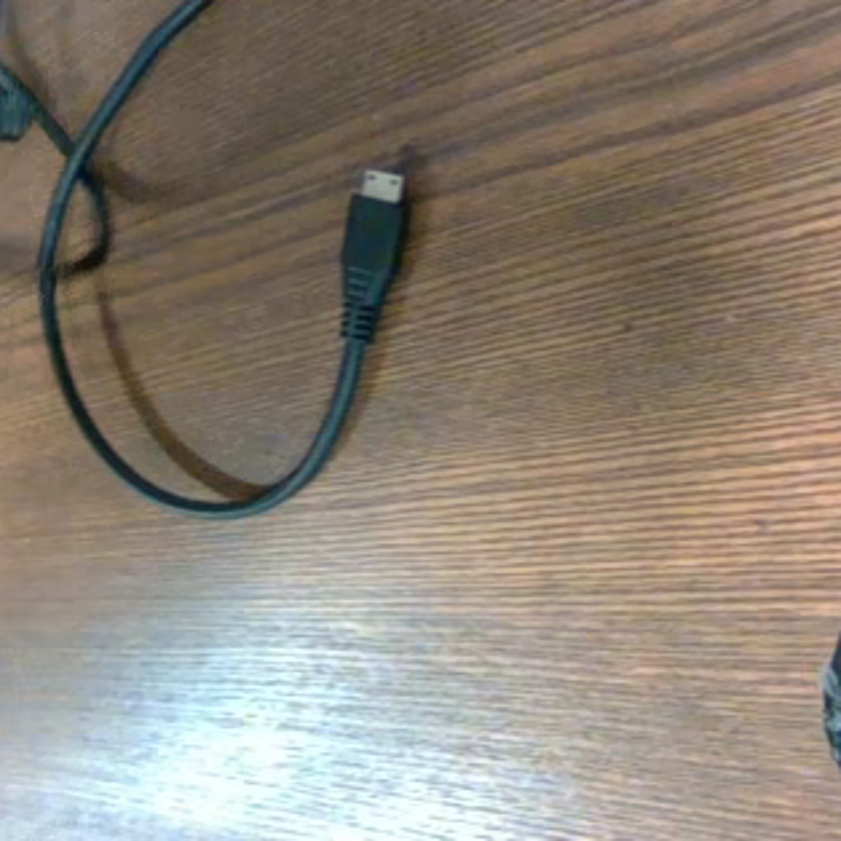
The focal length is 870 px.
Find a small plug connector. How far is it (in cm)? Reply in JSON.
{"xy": [376, 228], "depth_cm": 22.7}
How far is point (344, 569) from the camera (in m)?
0.252
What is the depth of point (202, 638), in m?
0.290
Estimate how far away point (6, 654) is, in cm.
36.2
